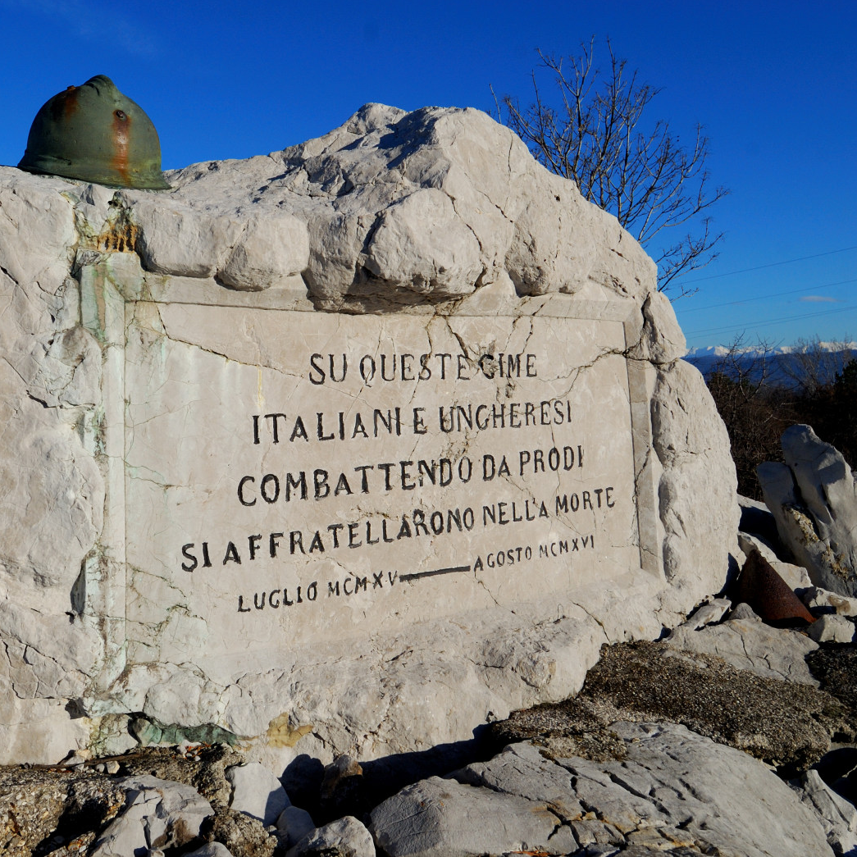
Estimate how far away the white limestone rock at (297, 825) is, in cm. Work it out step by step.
Edges: (278, 838), (309, 813)
Actual size ≈ 12.4 cm
Apparent size = √((309 − 278)² + (838 − 813)²) = 40 px
Focal length ≈ 780 px
Distance = focal length × actual size / apparent size = 780 × 12.4 / 40 = 241.8 cm
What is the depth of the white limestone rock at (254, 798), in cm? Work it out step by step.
Edges: (231, 803), (290, 803)
Actual size ≈ 19.7 cm
Apparent size = 290 − 231 = 59 px
Distance = focal length × actual size / apparent size = 780 × 19.7 / 59 = 260.4 cm
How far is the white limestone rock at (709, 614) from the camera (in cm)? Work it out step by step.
Edges: (686, 627), (730, 601)
Actual size ≈ 26.6 cm
Apparent size = √((730 − 686)² + (627 − 601)²) = 51 px
Distance = focal length × actual size / apparent size = 780 × 26.6 / 51 = 406.8 cm
